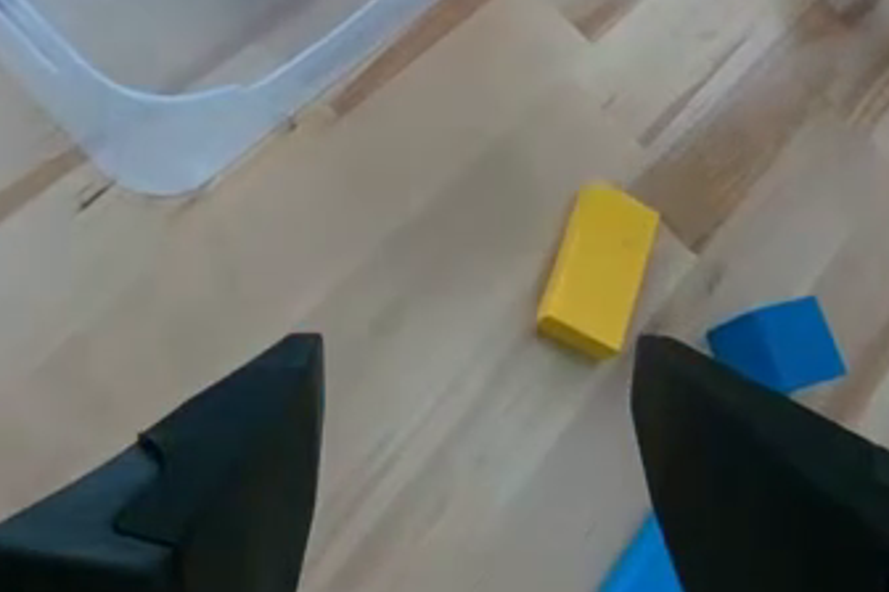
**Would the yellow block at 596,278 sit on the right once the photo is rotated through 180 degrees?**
no

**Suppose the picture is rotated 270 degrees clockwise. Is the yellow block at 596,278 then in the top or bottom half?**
top

